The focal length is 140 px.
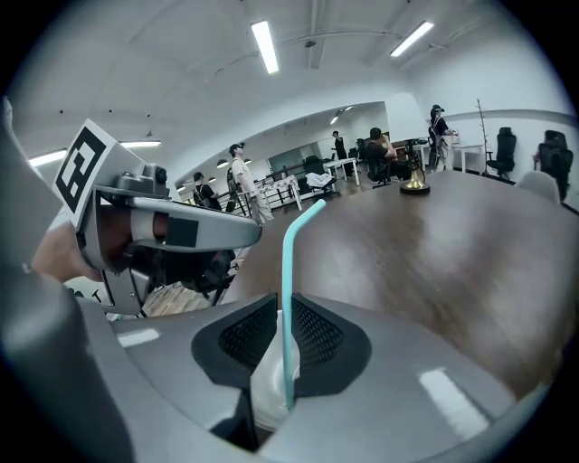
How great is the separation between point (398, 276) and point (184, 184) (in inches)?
227.85

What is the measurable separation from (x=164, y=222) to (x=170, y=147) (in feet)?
17.301

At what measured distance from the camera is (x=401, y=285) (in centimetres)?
16.8

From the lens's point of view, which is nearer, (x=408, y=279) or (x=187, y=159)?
(x=408, y=279)

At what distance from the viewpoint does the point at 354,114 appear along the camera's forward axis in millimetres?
3492

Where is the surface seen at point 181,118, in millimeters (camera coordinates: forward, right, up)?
(2656, -3063, 3096)

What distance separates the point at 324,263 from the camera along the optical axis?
28.3 cm

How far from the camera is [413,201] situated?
36.3 cm

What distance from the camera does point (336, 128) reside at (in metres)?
3.810

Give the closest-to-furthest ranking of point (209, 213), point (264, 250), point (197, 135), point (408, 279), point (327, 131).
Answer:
point (209, 213)
point (408, 279)
point (264, 250)
point (197, 135)
point (327, 131)

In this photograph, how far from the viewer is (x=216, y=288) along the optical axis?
103.1 cm

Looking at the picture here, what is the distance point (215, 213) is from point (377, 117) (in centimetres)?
601.3

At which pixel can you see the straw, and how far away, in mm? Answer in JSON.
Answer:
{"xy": [289, 289], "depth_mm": 106}

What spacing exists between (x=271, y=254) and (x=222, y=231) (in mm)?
308

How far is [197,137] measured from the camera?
3075mm

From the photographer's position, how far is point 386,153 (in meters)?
1.798

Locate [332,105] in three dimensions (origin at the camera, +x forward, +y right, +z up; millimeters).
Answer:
(2691, 1113, 3096)

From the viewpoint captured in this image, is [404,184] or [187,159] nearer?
[404,184]
